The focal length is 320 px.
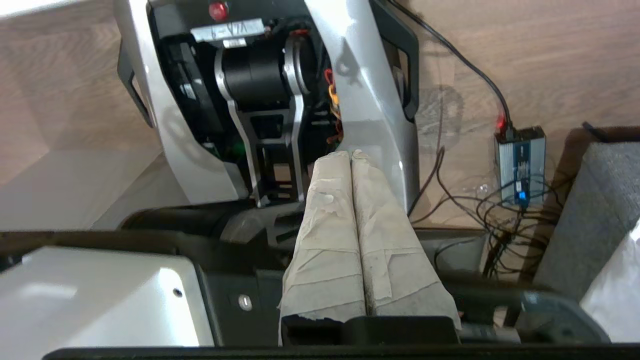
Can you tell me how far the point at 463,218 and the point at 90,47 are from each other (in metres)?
1.162

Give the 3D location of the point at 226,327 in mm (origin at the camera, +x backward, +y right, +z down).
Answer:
(-294, -88, 133)

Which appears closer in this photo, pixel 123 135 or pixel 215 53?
pixel 215 53

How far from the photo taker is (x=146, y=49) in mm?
553

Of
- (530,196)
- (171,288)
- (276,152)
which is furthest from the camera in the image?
(530,196)

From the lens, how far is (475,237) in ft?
3.286

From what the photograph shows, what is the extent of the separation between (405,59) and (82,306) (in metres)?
0.488

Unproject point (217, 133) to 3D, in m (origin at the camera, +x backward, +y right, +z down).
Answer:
(-0.696, -0.228, -0.105)

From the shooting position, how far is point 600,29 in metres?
0.588

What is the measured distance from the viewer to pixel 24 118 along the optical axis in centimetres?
113.3

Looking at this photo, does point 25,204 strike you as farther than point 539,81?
Yes

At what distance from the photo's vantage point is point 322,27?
456mm

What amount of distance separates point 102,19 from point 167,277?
836 mm

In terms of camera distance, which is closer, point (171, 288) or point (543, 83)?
point (171, 288)

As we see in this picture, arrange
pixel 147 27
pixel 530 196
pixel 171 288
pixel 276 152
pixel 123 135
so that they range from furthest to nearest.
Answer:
1. pixel 123 135
2. pixel 530 196
3. pixel 276 152
4. pixel 147 27
5. pixel 171 288

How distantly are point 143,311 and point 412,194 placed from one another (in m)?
0.491

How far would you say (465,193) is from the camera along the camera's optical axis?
915 millimetres

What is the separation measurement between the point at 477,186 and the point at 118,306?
0.876 metres

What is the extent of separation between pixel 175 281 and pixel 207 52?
1.509 feet

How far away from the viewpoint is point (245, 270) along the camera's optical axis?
262 millimetres

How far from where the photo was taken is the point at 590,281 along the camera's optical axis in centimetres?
64.4

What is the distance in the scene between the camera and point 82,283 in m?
0.270

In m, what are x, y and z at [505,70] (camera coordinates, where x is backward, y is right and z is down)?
(-0.690, 0.391, -0.240)
